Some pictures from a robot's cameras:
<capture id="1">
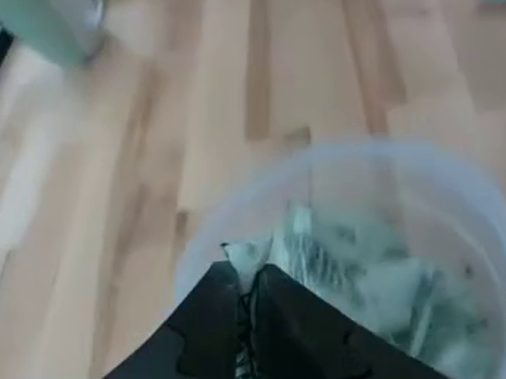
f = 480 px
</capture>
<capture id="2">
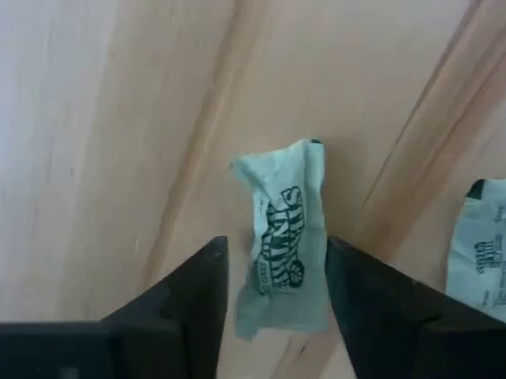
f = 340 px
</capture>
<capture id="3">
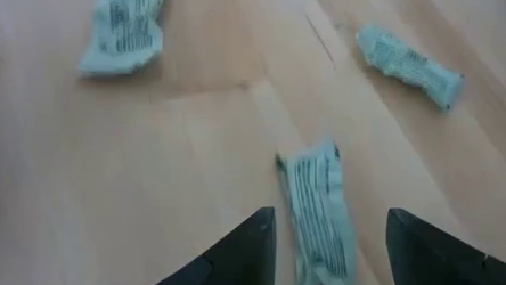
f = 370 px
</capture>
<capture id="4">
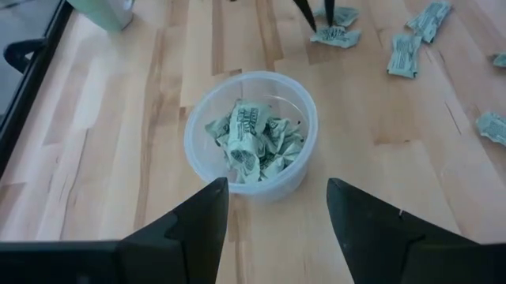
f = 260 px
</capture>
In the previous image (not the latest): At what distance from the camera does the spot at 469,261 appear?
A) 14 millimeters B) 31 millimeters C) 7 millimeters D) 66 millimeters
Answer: D
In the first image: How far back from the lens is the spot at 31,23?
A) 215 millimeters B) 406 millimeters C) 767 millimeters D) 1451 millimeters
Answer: B
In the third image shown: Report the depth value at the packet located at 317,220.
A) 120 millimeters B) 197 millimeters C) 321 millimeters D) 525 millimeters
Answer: A
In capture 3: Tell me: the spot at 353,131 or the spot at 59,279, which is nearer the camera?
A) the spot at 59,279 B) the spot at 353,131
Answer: A
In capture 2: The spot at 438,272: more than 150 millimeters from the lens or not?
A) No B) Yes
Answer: A
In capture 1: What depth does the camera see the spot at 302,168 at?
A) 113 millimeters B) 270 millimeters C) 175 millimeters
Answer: C
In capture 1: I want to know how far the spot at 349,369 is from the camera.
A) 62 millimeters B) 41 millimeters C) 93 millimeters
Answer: A
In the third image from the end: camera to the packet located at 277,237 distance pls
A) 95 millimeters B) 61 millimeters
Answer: A
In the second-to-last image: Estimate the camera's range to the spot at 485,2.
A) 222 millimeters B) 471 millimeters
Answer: A
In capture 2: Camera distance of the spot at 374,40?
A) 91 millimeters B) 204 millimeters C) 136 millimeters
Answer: A
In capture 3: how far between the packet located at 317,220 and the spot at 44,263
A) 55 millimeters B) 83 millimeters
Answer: B
